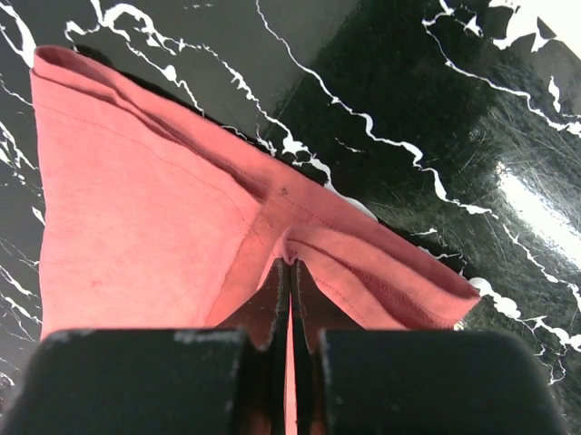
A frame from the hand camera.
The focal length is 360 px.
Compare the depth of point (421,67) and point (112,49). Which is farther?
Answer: point (112,49)
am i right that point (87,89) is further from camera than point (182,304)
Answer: no
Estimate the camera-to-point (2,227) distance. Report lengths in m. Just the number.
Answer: 0.283
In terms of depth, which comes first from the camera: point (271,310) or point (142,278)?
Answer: point (271,310)
